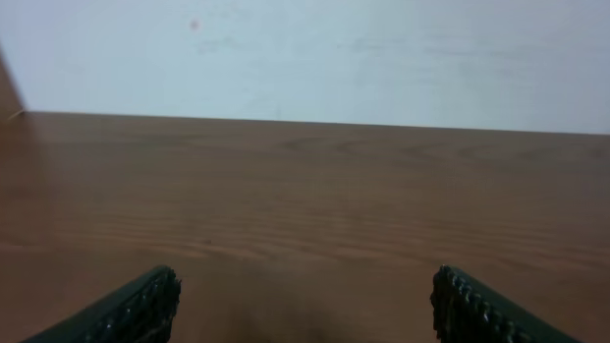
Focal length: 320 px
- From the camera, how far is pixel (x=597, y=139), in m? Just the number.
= 0.601
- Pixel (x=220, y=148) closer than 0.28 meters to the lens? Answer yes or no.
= no
